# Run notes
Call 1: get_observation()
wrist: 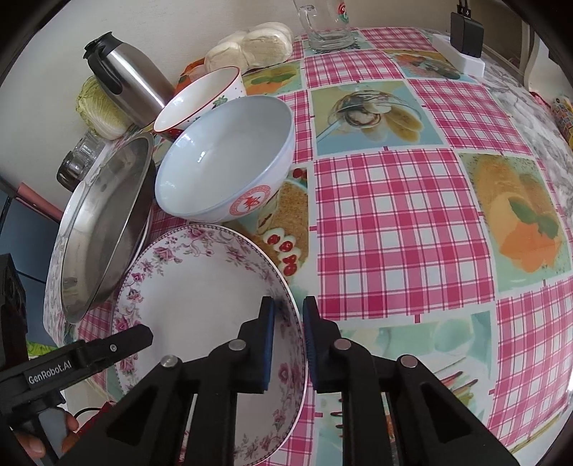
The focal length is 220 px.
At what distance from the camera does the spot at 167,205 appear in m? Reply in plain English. In camera coordinates, the spot at 167,205 has a depth of 0.132 m.
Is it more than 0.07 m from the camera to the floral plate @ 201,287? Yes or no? yes
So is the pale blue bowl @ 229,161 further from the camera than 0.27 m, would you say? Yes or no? no
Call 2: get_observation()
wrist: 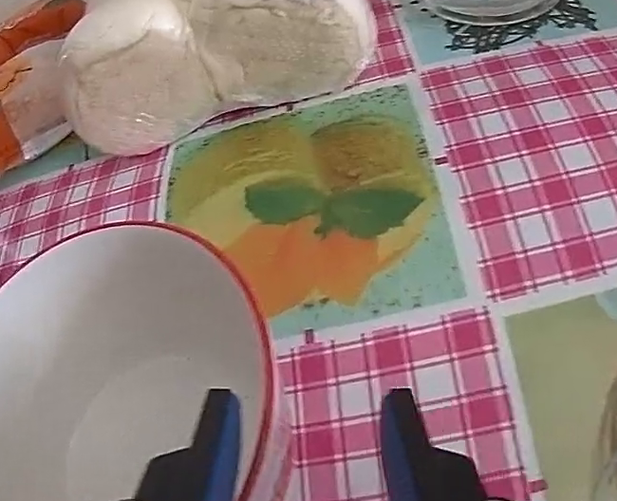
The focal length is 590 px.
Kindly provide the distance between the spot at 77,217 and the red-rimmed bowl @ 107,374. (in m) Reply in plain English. In the real scene, the spot at 77,217 and the red-rimmed bowl @ 107,374 are separated by 0.095 m, point to point.
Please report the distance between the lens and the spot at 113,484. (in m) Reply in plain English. The depth of the spot at 113,484 is 0.182 m.
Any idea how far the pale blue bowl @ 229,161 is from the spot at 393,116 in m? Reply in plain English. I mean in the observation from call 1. In the real scene, the pale blue bowl @ 229,161 and the spot at 393,116 are separated by 0.157 m, point to point.
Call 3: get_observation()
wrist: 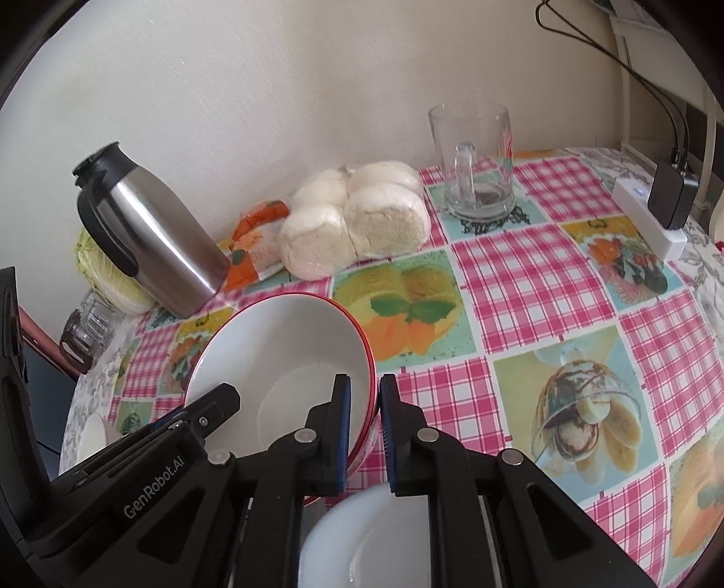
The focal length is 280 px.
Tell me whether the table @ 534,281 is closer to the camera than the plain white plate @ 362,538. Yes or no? no
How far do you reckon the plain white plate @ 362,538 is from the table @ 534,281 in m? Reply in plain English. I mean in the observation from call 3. From the plain white plate @ 362,538 to the table @ 534,281 it is 0.224 m.
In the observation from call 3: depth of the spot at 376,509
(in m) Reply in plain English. In camera coordinates, the spot at 376,509 has a depth of 0.112 m.
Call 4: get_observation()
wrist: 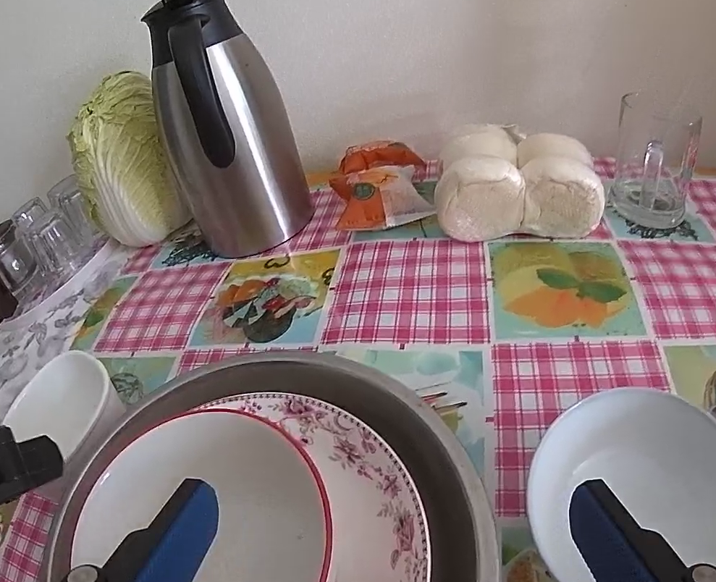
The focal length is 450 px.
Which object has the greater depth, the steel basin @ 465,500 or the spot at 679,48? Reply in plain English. Between the steel basin @ 465,500 and the spot at 679,48, the greater distance from the camera belongs to the spot at 679,48.
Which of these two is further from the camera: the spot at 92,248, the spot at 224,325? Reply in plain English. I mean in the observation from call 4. Depth comparison of the spot at 92,248 and the spot at 224,325: the farther is the spot at 92,248.
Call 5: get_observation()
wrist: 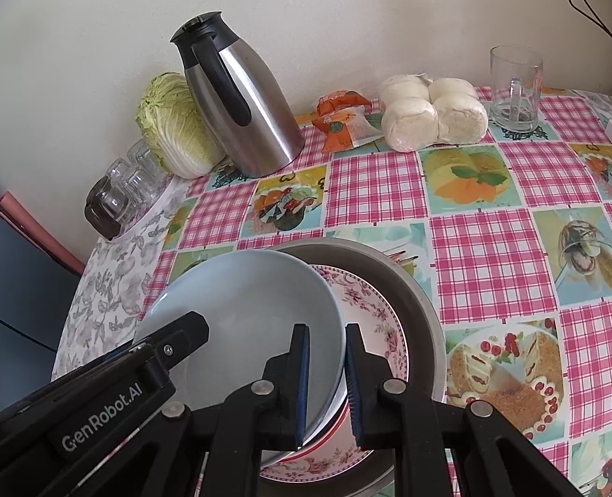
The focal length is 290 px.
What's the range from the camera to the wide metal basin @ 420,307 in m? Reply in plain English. In this image, the depth of the wide metal basin @ 420,307 is roughly 0.193 m.
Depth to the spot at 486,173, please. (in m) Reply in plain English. The spot at 486,173 sits 0.294 m from the camera.
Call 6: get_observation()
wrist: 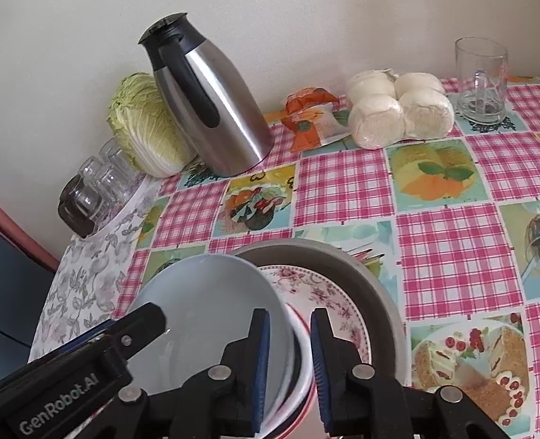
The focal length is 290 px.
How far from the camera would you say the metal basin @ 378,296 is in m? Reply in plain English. The metal basin @ 378,296 has a depth from the camera of 0.204 m.
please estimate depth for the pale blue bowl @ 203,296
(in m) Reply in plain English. Seen from the camera, the pale blue bowl @ 203,296 lies at a depth of 0.167 m.
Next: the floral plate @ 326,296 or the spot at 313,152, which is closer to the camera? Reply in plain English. Of the floral plate @ 326,296 and the spot at 313,152, the one in front from the camera's view is the floral plate @ 326,296.
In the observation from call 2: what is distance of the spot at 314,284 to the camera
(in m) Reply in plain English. The spot at 314,284 sits 0.209 m from the camera.
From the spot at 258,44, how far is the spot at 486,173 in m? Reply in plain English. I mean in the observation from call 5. The spot at 486,173 lies at a distance from the spot at 258,44 of about 0.452 m.
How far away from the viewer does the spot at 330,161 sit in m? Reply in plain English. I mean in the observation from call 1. The depth of the spot at 330,161 is 0.166 m.
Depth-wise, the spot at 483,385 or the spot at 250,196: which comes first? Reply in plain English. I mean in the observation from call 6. In the depth comparison of the spot at 483,385 and the spot at 250,196, the closer one is the spot at 483,385.
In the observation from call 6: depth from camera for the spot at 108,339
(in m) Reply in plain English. The depth of the spot at 108,339 is 0.085 m.
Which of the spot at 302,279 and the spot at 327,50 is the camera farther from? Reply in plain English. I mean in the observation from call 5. Of the spot at 302,279 and the spot at 327,50, the more distant from the viewpoint is the spot at 327,50.
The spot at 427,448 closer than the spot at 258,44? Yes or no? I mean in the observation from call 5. yes
